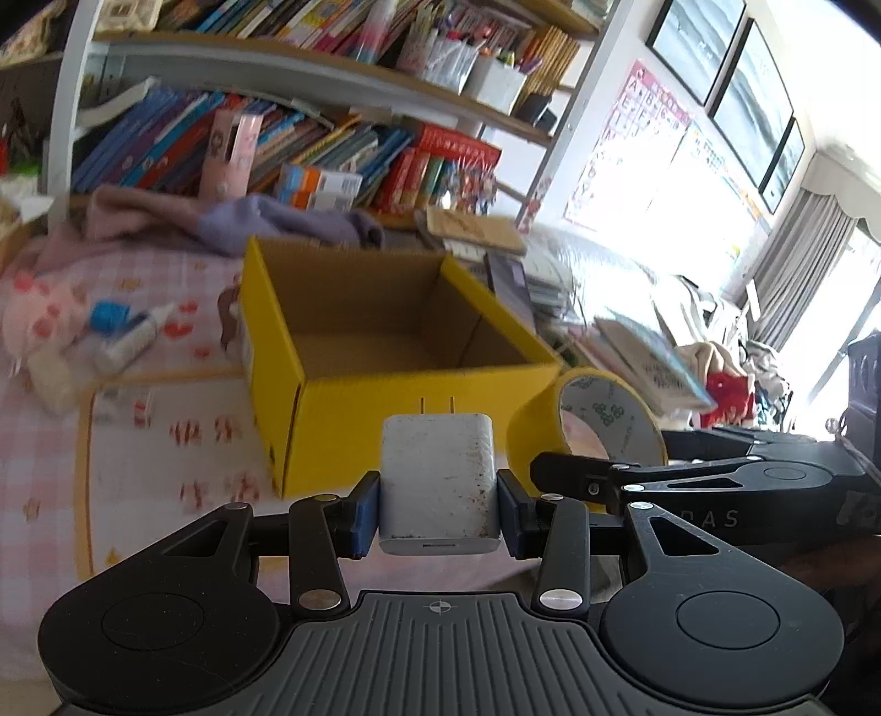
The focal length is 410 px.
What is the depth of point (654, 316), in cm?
152.4
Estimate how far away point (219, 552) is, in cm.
6.9
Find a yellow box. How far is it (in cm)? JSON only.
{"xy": [353, 427], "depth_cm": 27.1}
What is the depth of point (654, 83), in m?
1.073
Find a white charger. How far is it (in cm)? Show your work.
Position in the image: (439, 485)
Endpoints: (439, 414), (439, 556)
Size in pixels = 556 - 414 = 142 px
Physical size ~ 5.0 cm
Distance = focal length * physical size / size in pixels = 410 * 5.0 / 142 = 14.4 cm
